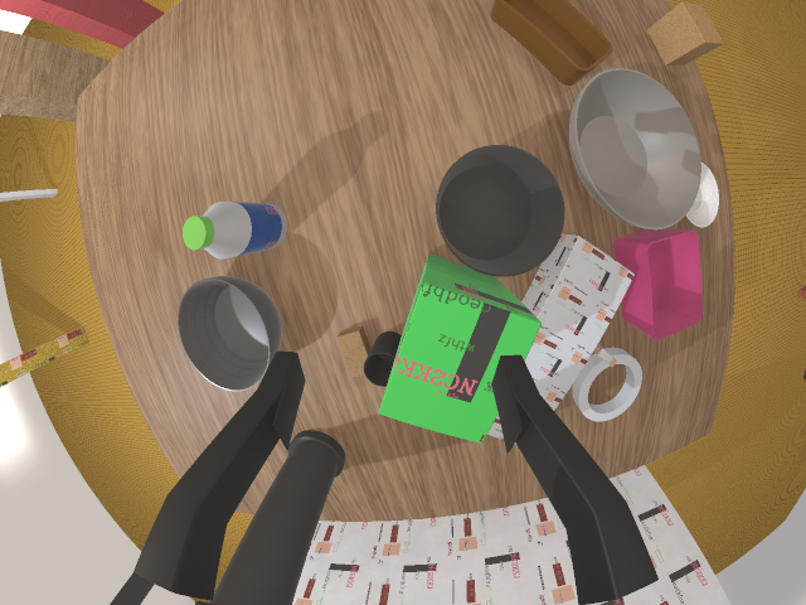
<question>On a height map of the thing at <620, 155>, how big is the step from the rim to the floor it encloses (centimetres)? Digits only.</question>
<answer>6.8</answer>
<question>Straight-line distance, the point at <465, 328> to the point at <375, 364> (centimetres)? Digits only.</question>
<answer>20.1</answer>
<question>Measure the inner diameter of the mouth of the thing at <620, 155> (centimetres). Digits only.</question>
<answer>17.2</answer>
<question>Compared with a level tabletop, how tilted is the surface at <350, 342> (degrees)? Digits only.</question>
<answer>1</answer>
